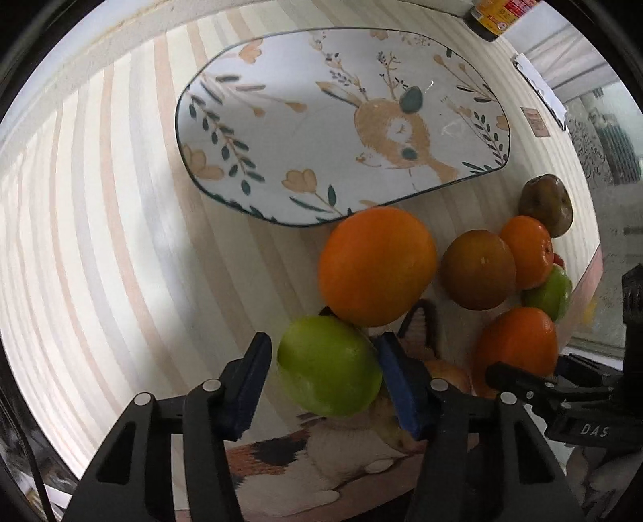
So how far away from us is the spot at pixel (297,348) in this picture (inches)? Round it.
4 inches.

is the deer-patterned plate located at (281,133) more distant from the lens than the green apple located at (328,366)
yes

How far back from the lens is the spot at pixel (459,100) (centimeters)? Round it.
I'd say 15 centimeters.

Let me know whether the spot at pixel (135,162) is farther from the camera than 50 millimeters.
yes

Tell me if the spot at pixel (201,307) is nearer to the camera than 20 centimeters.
yes

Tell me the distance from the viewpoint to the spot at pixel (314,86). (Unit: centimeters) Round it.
Depth: 13 centimeters.

